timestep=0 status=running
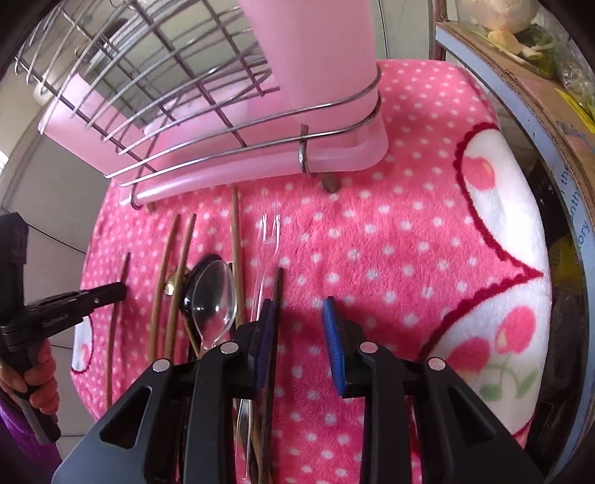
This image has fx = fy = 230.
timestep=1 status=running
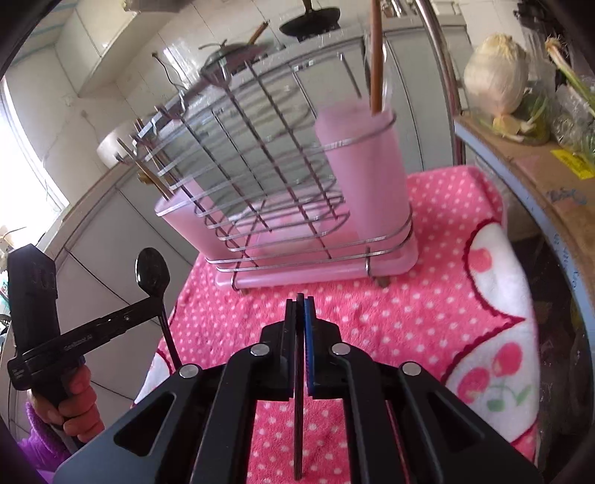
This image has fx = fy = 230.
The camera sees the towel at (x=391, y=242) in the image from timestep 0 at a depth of 12.8 centimetres.
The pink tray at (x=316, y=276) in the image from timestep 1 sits 23.9 centimetres from the camera.
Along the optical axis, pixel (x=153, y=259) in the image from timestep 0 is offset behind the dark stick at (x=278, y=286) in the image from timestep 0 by 4.5 centimetres.
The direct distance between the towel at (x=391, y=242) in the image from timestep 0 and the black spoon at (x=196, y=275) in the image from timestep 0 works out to 13.7 centimetres.
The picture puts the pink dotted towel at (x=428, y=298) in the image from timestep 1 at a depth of 19.5 centimetres.
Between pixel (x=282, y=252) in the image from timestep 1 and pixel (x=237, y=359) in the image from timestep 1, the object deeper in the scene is pixel (x=282, y=252) in the image from timestep 1.
